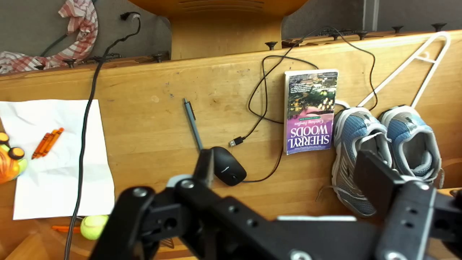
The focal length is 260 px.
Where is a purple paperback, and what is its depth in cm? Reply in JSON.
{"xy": [310, 112], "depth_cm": 53.4}
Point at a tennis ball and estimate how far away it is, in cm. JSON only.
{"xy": [93, 226], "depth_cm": 59.8}
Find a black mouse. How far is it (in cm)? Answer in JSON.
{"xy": [228, 166], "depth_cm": 58.3}
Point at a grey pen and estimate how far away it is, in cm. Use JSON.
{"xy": [192, 121], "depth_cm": 56.2}
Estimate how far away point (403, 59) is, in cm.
54.2
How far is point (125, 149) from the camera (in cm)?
58.8
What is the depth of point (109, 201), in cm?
61.2
